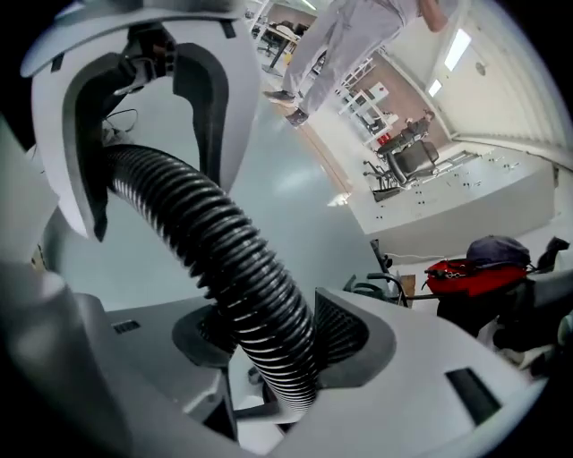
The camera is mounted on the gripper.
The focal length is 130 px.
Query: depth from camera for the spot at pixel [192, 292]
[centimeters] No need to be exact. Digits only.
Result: 29
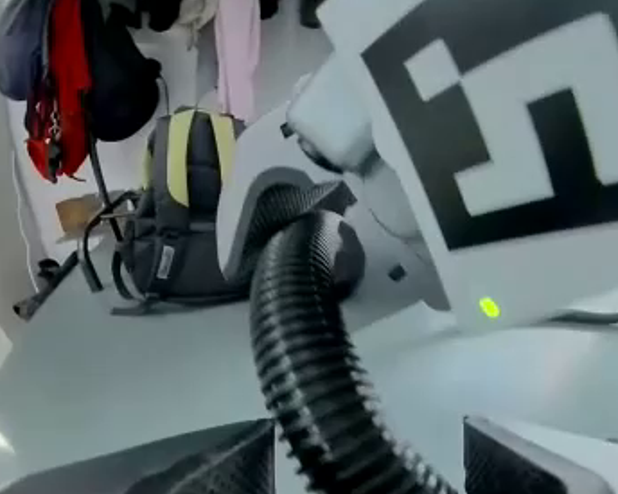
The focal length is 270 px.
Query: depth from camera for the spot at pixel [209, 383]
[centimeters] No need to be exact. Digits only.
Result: 46
